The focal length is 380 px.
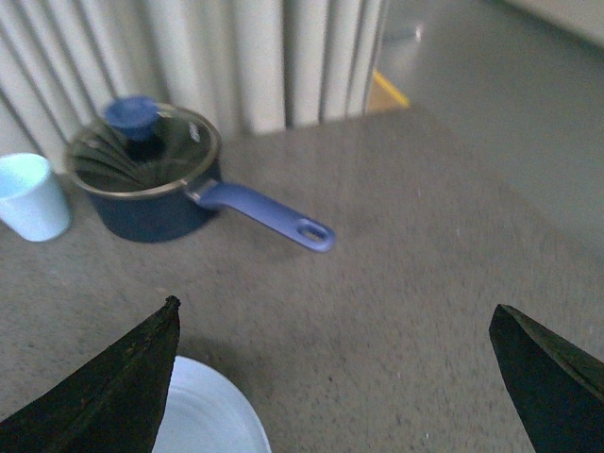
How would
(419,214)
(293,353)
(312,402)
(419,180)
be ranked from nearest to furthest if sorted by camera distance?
(312,402) → (293,353) → (419,214) → (419,180)

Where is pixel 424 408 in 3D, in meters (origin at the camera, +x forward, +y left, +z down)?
(0.334, -0.109, 0.159)

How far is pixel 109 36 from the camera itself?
432mm

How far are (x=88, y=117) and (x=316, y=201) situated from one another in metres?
0.322

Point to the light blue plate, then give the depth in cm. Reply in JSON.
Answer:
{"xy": [209, 415], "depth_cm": 31.3}

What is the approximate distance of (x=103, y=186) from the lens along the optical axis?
0.390m

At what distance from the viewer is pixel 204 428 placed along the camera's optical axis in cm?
30.9

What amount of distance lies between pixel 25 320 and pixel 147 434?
15.27 inches

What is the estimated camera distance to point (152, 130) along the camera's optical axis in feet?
1.415

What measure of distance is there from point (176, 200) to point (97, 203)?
84mm

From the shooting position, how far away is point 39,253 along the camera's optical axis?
43.4cm

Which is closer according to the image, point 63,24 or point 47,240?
point 63,24

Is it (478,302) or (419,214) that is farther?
(419,214)

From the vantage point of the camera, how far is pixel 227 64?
550 mm

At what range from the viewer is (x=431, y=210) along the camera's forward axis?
50.5 cm

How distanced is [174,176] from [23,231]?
0.623ft

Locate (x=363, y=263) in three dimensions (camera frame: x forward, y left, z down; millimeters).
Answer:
(441, -72, 38)

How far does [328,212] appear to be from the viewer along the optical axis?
49.5 centimetres
